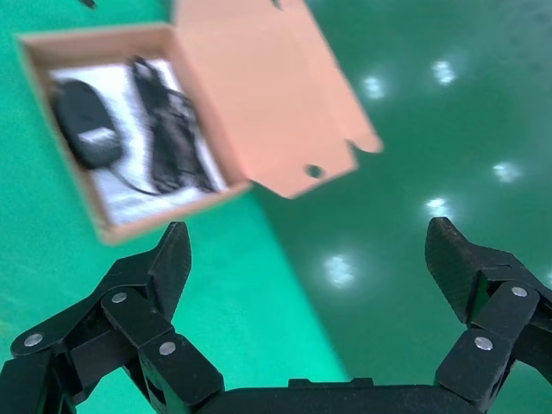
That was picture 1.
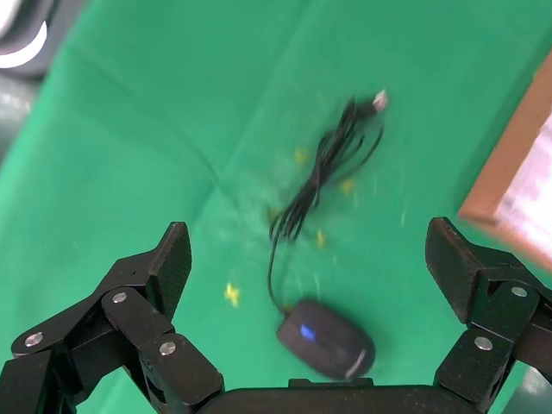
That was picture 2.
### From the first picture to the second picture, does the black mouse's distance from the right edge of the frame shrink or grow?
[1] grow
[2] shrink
2

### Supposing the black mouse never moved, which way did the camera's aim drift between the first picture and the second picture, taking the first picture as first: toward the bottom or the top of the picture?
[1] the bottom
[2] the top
2

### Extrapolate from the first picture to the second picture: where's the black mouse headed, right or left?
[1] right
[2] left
1

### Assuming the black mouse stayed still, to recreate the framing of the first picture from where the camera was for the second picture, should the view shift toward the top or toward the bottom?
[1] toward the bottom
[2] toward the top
1

